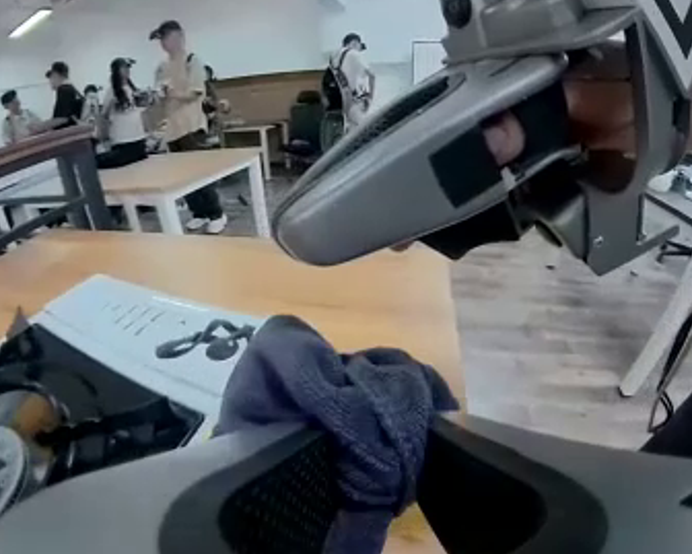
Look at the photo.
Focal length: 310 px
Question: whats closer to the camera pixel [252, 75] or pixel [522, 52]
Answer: pixel [522, 52]

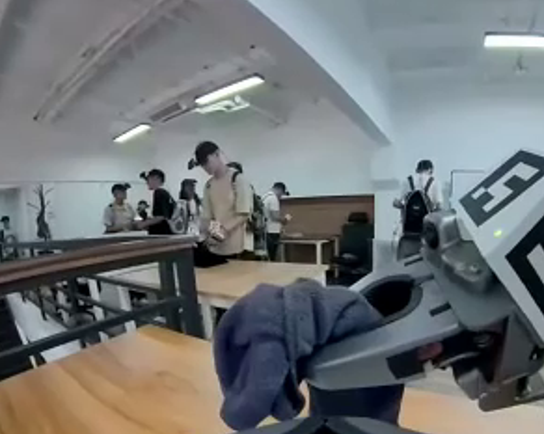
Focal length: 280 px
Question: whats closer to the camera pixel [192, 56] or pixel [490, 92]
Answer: pixel [490, 92]

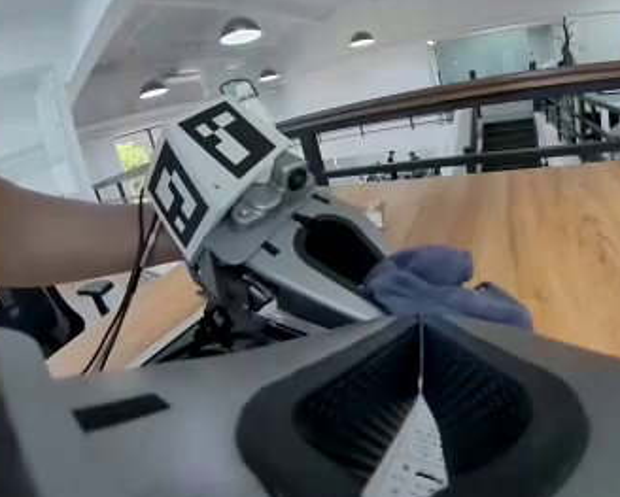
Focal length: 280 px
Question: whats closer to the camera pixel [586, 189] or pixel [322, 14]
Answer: pixel [586, 189]

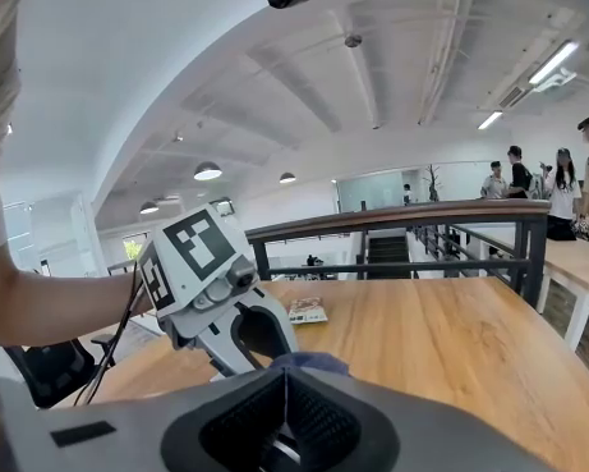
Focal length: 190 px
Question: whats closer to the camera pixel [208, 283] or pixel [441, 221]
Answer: pixel [208, 283]

